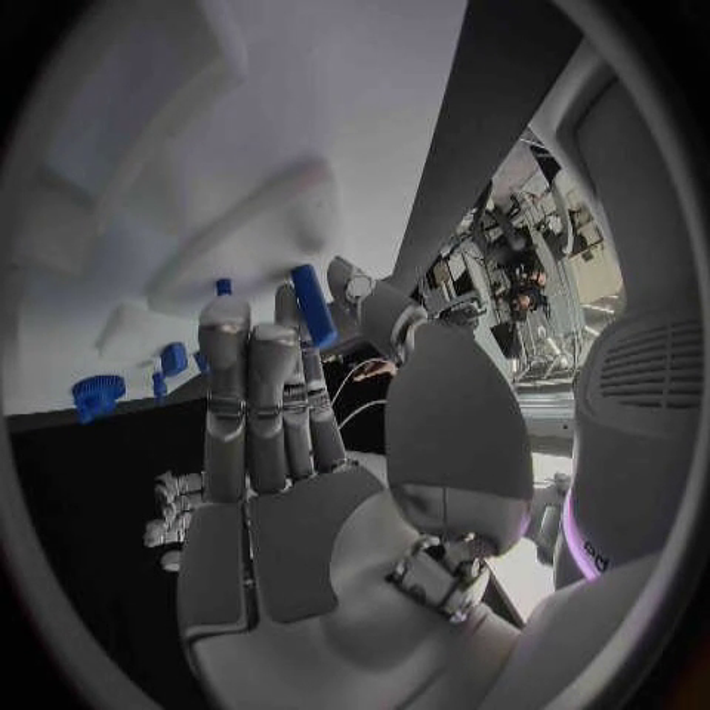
Q1. How distant is the spot at pixel (193,482) from the spot at pixel (210,256)?
[A] 21 inches [B] 5 inches [C] 10 inches
A1. [C]

Q2. Please give distance of the spot at pixel (414,139) from the spot at pixel (252,191).
[A] 3 inches [B] 6 inches [C] 4 inches
A2. [A]

Q3. Guess how far the short blue peg near (312,306) is from the lens.
[A] 9 inches [B] 3 inches [C] 7 inches [D] 5 inches
A3. [D]

Q4. For my depth test, please say which of the spot at pixel (193,482) and the spot at pixel (482,240) is the farther object.
[A] the spot at pixel (482,240) [B] the spot at pixel (193,482)
A4. [A]

Q5. Is the spot at pixel (237,262) more remote from the camera than the spot at pixel (414,139)?
[A] Yes [B] No
A5. [A]

Q6. Which lies at a shorter distance from the camera: the spot at pixel (193,373) or the spot at pixel (210,256)?
[A] the spot at pixel (193,373) [B] the spot at pixel (210,256)
A6. [B]

